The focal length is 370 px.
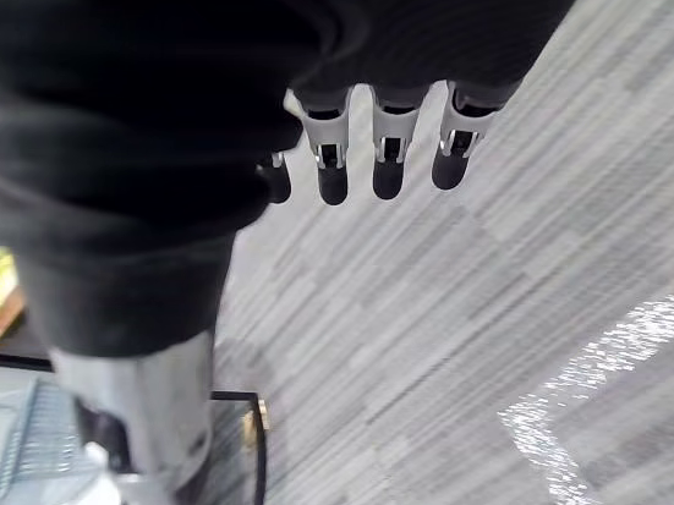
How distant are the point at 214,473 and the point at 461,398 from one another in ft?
2.896

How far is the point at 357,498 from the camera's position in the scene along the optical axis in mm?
764

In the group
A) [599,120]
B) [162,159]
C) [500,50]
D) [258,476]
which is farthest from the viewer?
[258,476]

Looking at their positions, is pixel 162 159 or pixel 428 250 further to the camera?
pixel 428 250

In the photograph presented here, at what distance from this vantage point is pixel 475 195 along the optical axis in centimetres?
80.0

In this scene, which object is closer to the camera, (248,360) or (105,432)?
(105,432)

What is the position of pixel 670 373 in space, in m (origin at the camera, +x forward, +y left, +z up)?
(0.497, -0.438, -0.159)

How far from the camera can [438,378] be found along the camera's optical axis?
724mm

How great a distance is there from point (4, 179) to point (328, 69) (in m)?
0.069

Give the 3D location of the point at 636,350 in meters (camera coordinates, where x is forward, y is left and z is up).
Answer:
(0.530, -0.417, -0.137)

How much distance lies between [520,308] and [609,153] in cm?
29.4

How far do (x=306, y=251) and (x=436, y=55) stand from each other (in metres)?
1.113

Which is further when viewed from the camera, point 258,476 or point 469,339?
point 258,476

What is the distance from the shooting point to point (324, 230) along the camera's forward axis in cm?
115.4

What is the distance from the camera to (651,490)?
0.473 m

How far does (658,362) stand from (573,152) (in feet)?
1.207

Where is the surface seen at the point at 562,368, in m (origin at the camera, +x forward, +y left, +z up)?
(0.587, -0.348, -0.180)

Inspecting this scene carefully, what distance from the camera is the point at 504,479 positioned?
0.591m

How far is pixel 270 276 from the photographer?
4.253 feet

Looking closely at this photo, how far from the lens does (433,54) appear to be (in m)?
0.086

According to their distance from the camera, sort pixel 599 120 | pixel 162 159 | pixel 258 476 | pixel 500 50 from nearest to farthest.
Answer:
pixel 162 159 < pixel 500 50 < pixel 599 120 < pixel 258 476

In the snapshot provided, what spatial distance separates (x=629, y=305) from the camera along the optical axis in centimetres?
55.2

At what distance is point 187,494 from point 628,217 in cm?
70.1
